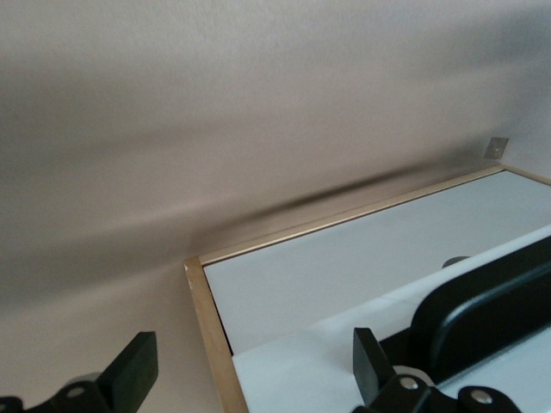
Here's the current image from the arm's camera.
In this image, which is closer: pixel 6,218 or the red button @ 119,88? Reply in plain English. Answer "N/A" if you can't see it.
N/A

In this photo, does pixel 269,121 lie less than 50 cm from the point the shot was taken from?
yes

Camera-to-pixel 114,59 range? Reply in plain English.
Pixel 114,59 is at a depth of 18.1 cm.

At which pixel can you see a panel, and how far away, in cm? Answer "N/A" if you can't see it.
310,379, 16.1 cm

